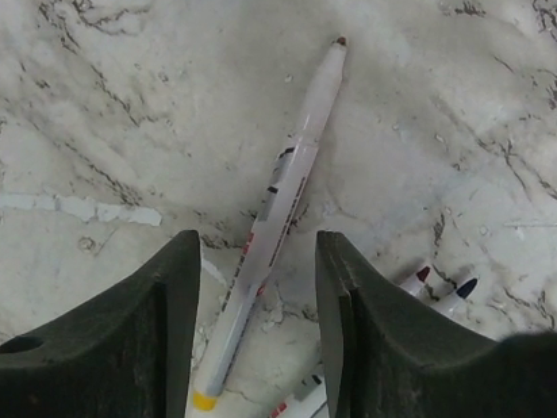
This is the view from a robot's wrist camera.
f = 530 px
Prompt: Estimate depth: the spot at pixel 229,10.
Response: 15.1cm

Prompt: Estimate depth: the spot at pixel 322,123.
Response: 15.5cm

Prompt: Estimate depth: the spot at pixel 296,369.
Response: 18.5cm

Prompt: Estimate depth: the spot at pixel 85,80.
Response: 16.4cm

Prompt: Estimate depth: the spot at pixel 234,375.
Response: 18.9cm

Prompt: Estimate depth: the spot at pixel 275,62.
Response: 15.4cm

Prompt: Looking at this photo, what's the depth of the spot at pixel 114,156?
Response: 17.1cm

